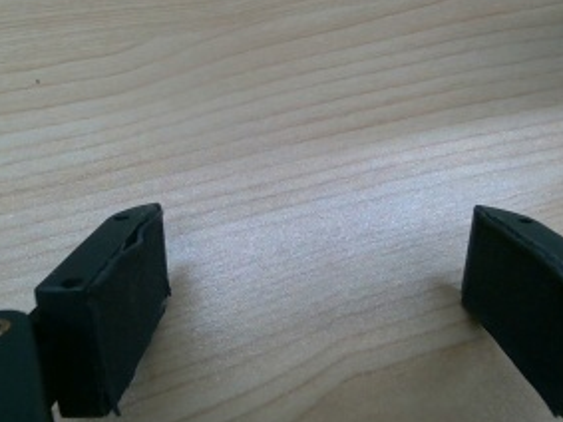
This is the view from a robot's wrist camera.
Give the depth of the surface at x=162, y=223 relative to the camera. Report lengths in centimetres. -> 8.8 cm
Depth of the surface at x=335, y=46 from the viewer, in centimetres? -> 14.7 cm
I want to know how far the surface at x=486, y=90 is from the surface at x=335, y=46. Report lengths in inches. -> 2.0 in
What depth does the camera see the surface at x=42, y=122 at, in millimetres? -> 129 mm
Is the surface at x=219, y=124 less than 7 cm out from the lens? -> no
